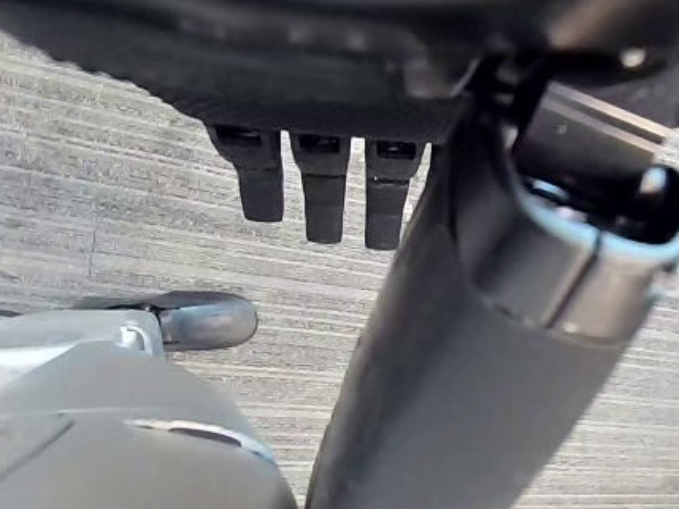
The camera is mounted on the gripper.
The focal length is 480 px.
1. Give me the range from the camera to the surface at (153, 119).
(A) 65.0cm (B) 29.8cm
(A) 65.0cm
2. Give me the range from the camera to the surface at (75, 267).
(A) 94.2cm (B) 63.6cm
(B) 63.6cm
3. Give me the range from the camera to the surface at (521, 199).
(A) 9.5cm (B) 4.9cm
(B) 4.9cm
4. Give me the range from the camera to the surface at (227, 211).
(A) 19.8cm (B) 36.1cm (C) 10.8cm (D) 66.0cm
(D) 66.0cm
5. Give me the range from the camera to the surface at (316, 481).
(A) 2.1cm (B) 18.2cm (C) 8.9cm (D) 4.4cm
(C) 8.9cm
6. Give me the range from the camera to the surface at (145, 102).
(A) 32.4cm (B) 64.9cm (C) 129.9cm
(B) 64.9cm
